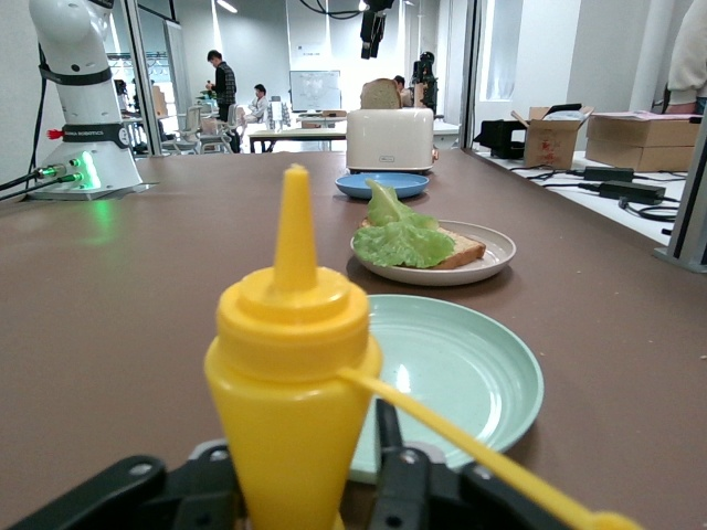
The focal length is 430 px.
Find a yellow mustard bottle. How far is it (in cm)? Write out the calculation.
Pixel: (293, 319)
Opposite edges: (218, 333), (378, 373)
Apparent size = √((378 - 218)² + (373 - 333)²) = 165 px
Physical size ≈ 3.5 cm
Distance = focal length · physical size / apparent size = 430 · 3.5 / 165 = 9.1 cm
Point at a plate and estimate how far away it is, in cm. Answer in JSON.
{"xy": [457, 361], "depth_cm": 32.1}
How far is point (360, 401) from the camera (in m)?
0.094
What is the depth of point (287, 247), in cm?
8.9
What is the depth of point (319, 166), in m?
1.273
